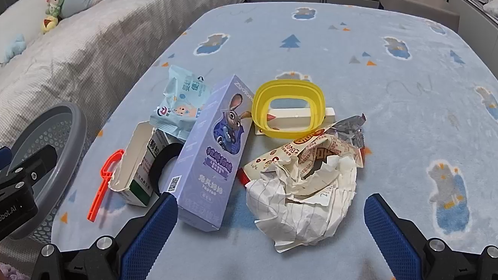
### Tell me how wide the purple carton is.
5.1 centimeters.

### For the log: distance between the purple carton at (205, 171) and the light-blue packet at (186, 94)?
10.9 centimeters.

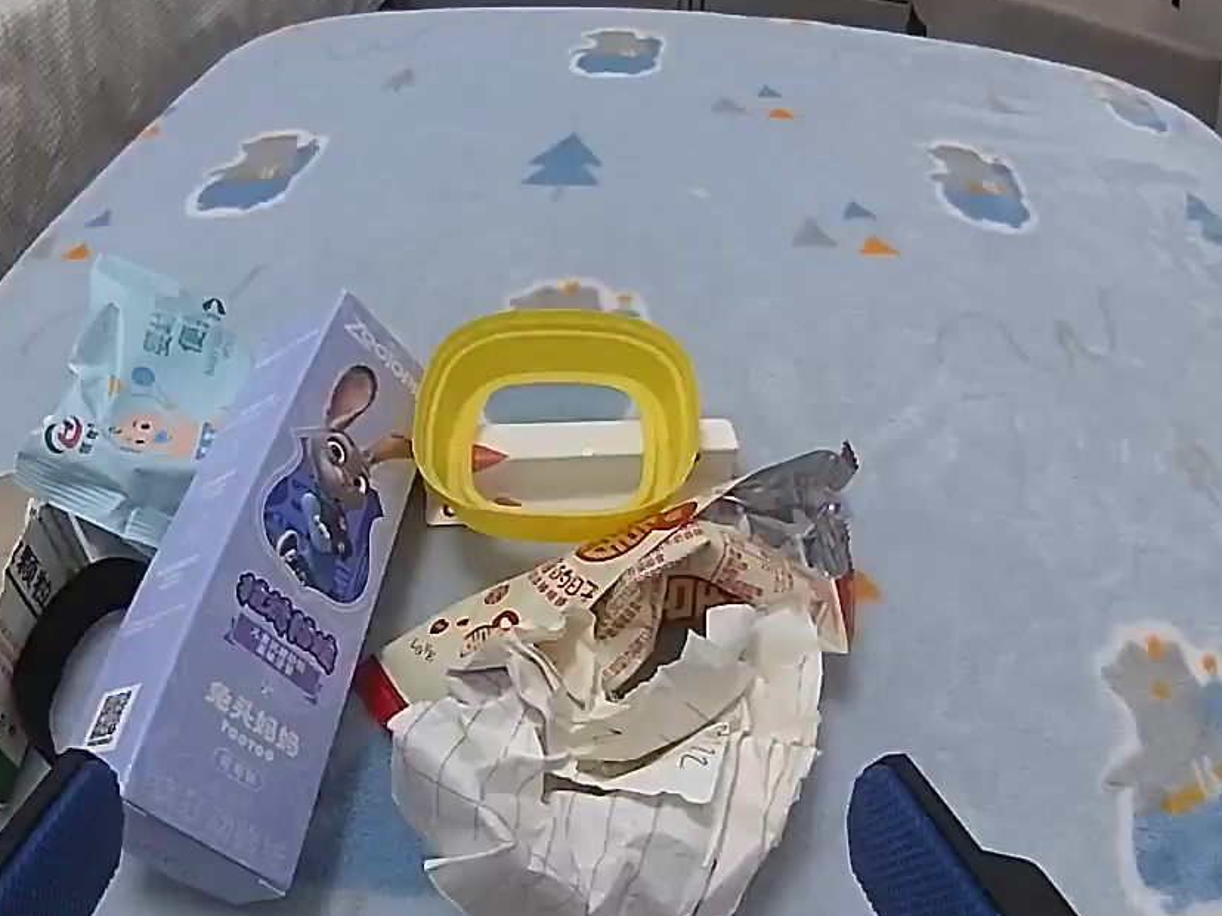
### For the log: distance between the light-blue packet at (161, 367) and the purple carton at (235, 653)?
10.6 centimeters.

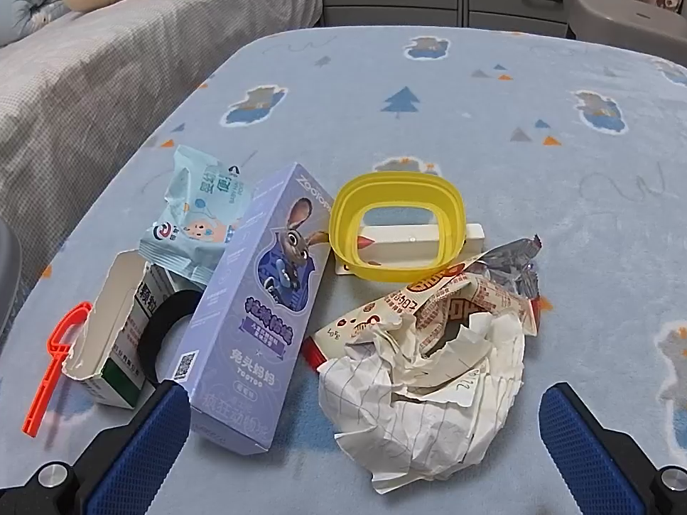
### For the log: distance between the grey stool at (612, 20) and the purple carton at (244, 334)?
74.7 centimeters.

